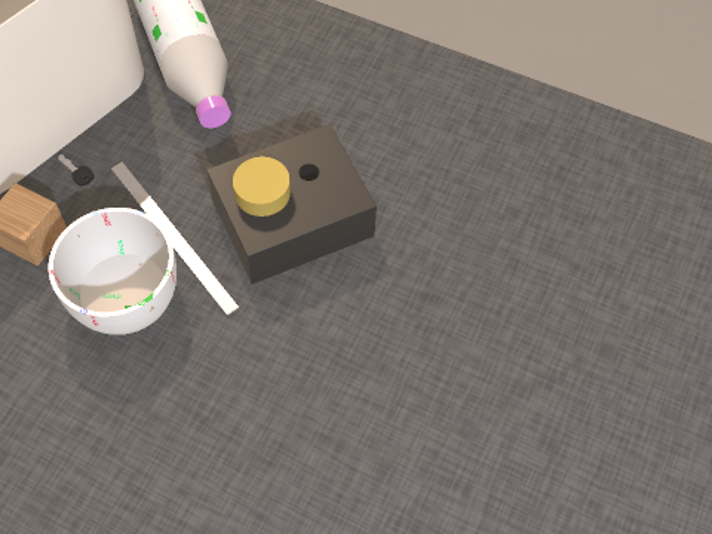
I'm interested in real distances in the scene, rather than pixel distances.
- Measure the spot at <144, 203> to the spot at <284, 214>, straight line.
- 146 mm
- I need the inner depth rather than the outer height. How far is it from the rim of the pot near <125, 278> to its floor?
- 55 mm
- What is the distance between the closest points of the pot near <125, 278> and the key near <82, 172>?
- 78 mm
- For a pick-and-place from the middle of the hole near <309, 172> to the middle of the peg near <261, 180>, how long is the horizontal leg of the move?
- 45 mm
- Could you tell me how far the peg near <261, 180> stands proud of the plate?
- 19 mm
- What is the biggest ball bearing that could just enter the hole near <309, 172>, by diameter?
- 19 mm
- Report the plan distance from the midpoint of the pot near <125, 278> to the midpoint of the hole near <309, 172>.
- 188 mm
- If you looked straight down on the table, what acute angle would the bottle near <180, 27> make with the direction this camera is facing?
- 24 deg
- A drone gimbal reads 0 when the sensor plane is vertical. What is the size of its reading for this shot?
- 61 deg
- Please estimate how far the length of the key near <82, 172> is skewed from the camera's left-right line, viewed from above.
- 42 deg
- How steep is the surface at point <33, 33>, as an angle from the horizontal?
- 90 deg
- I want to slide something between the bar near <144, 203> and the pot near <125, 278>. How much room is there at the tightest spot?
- 16 mm
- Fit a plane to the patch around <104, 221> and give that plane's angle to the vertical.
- 3 deg
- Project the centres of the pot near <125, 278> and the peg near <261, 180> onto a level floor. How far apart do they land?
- 142 mm
